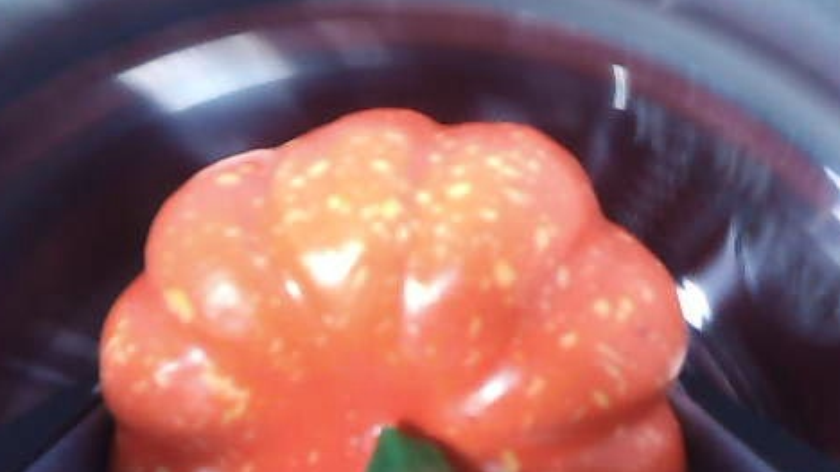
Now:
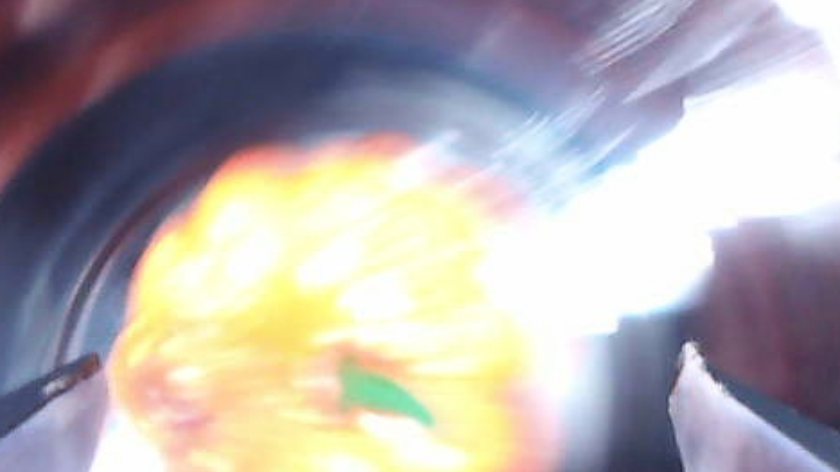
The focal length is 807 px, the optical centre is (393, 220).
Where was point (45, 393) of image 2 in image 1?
on the gripper
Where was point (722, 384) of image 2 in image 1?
on the gripper
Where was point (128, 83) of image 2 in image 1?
hidden
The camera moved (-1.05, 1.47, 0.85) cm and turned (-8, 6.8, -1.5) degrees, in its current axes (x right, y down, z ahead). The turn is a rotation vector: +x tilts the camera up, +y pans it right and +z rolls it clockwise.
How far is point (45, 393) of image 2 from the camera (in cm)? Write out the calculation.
Match in image 1: it moves with the camera, so can't triangulate
Depth ≈ 11.1 cm
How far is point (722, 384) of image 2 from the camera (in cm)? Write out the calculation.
Match in image 1: it moves with the camera, so can't triangulate
Depth ≈ 11.9 cm
